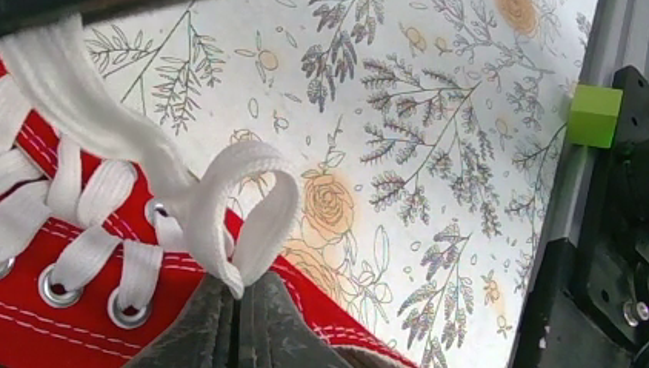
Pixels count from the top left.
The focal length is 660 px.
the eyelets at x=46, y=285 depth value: 14 cm
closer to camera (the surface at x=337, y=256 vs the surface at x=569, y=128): the surface at x=337, y=256
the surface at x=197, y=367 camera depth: 9 cm
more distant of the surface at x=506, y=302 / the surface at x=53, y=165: the surface at x=506, y=302
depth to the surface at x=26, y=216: 14 cm
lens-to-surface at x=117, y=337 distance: 14 cm
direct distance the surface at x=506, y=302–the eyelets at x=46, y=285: 23 cm
